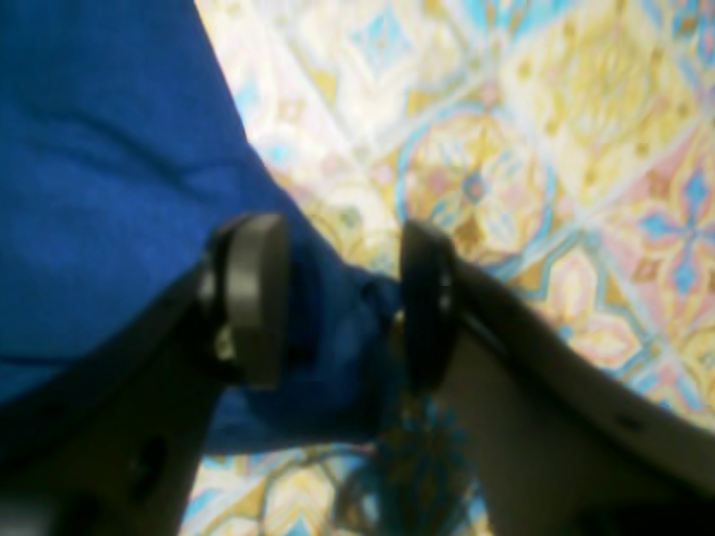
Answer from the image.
Q1. Estimate the distance between the camera and pixel (x=203, y=193).
A) 195 mm
B) 97 mm
C) 393 mm
D) 48 mm
A1. A)

Q2. Estimate the distance between the camera and pixel (x=608, y=77).
A) 396 mm
B) 682 mm
C) 230 mm
A2. C)

Q3. Estimate the distance between the camera and pixel (x=353, y=234).
A) 145 mm
B) 206 mm
C) 293 mm
A3. B)

Q4. Estimate the distance between the camera and the blue fabric at pixel (x=7, y=186).
A) 59 mm
B) 183 mm
C) 325 mm
D) 104 mm
A4. B)

Q5. Estimate the distance between the camera and pixel (x=240, y=88).
A) 351 mm
B) 199 mm
A5. B)

Q6. Estimate the distance between the camera and pixel (x=509, y=113).
A) 46 mm
B) 483 mm
C) 101 mm
D) 221 mm
A6. D)

